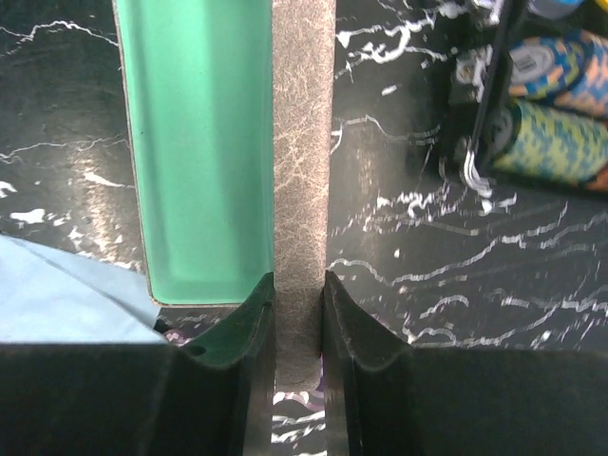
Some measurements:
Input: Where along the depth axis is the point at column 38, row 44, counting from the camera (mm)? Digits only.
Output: 172
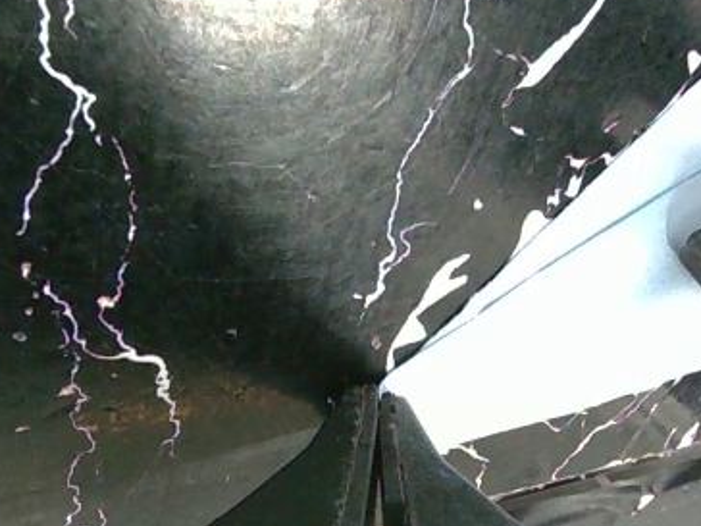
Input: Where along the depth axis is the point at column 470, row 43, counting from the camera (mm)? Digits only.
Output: 109
